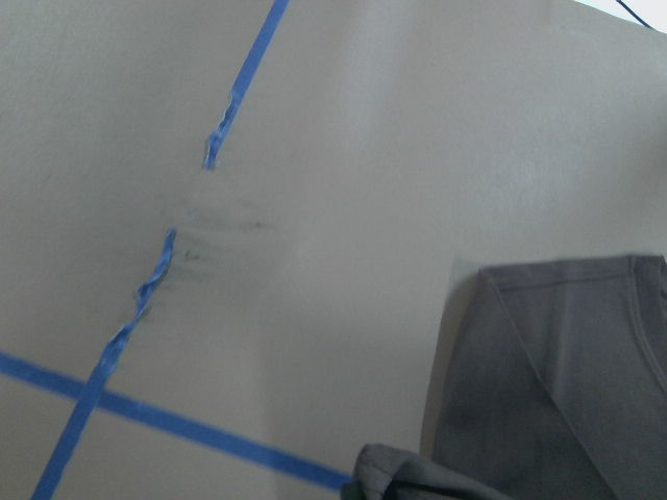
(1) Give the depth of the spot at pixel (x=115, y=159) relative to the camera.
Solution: 11 inches or so.
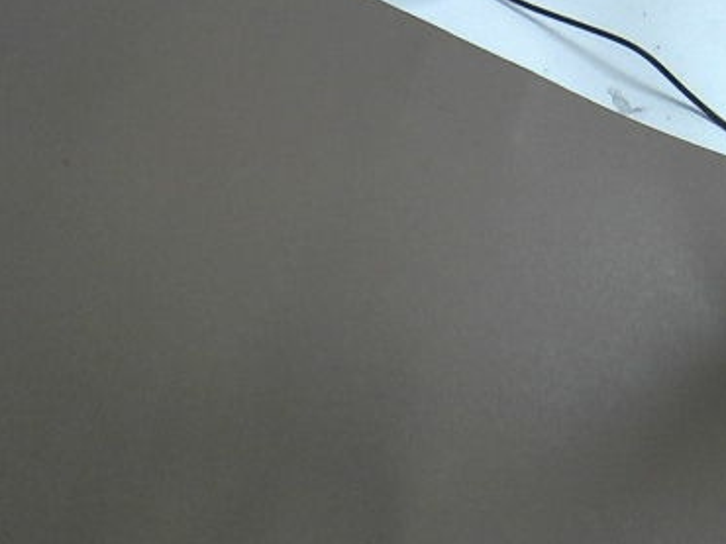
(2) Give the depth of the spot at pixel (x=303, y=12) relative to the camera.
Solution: 12 inches or so.
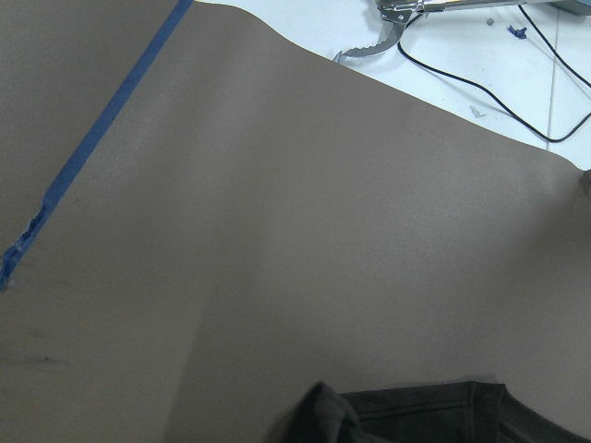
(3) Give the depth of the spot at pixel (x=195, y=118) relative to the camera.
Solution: 12 inches or so.
